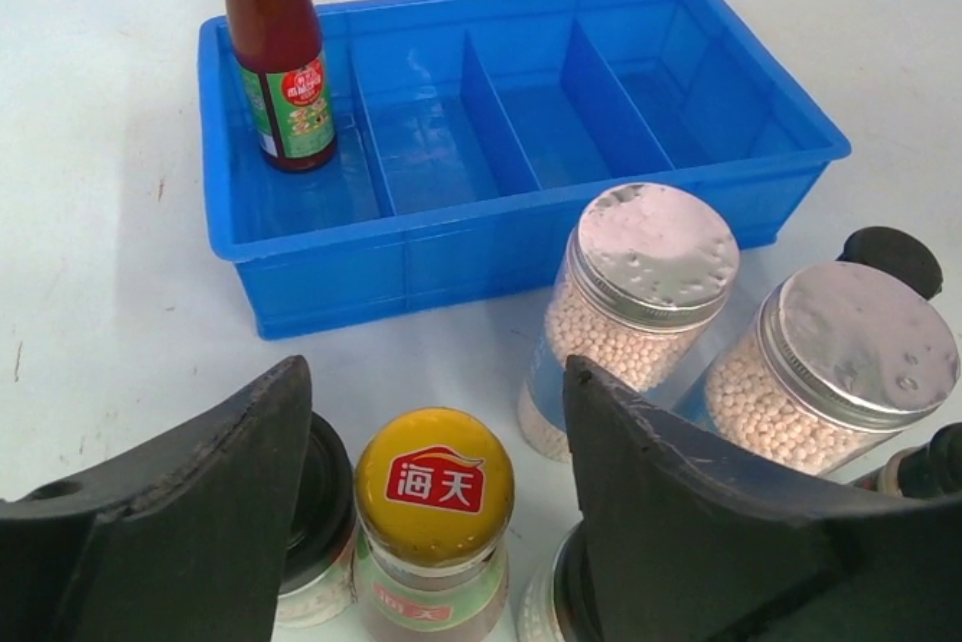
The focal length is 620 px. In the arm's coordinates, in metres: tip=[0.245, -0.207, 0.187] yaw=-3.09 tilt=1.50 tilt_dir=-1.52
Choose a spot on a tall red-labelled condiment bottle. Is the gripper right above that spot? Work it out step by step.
Tall red-labelled condiment bottle: at (271, 13)
Where the gripper would land: (417, 553)
Error right in the picture ≈ -0.086 m
Error up in the picture ≈ 0.243 m
Picture right, in the arm's axes = (cos(yaw), sin(yaw)) = (cos(-3.09), sin(-3.09)) = (-0.999, -0.052)
Picture up, in the arm's axes = (-sin(yaw), cos(yaw)) = (0.052, -0.999)
Move = error right × picture right + error up × picture up = -0.086 × (-0.999, -0.052) + 0.243 × (0.052, -0.999) = (0.099, -0.238) m
Goal = tip + move = (0.245, -0.207) + (0.099, -0.238) = (0.344, -0.445) m
Distance to move = √(0.099² + (-0.238)²) = 0.258 m
Lined up (within 0.02 m)? 0.258 ≥ 0.02, so no
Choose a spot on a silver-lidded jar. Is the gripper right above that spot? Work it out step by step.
Silver-lidded jar: at (837, 371)
Where the gripper would land: (417, 553)
Error right in the picture ≈ 0.125 m
Error up in the picture ≈ 0.019 m
Picture right, in the arm's axes = (cos(yaw), sin(yaw)) = (cos(-3.09), sin(-3.09)) = (-0.999, -0.052)
Picture up, in the arm's axes = (-sin(yaw), cos(yaw)) = (0.052, -0.999)
Move = error right × picture right + error up × picture up = 0.125 × (-0.999, -0.052) + 0.019 × (0.052, -0.999) = (-0.124, -0.025) m
Goal = tip + move = (0.245, -0.207) + (-0.124, -0.025) = (0.121, -0.232) m
Distance to move = √((-0.124)² + (-0.025)²) = 0.126 m
Lined up (within 0.02 m)? 0.126 ≥ 0.02, so no
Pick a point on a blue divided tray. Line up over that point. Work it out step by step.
Blue divided tray: at (535, 93)
Where the gripper would land: (417, 553)
Error right in the picture ≈ 0.085 m
Error up in the picture ≈ 0.336 m
Picture right, in the arm's axes = (cos(yaw), sin(yaw)) = (cos(-3.09), sin(-3.09)) = (-0.999, -0.052)
Picture up, in the arm's axes = (-sin(yaw), cos(yaw)) = (0.052, -0.999)
Move = error right × picture right + error up × picture up = 0.085 × (-0.999, -0.052) + 0.336 × (0.052, -0.999) = (-0.067, -0.340) m
Goal = tip + move = (0.245, -0.207) + (-0.067, -0.340) = (0.178, -0.547) m
Distance to move = √((-0.067)² + (-0.340)²) = 0.347 m
Lined up before the move (within 0.02 m)? 0.347 ≥ 0.02, so no
